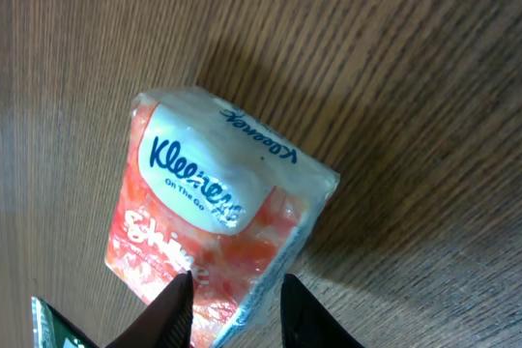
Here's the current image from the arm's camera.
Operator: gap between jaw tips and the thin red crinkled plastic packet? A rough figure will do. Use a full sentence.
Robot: Measured from the fingertips, the thin red crinkled plastic packet is 0.03 m away.
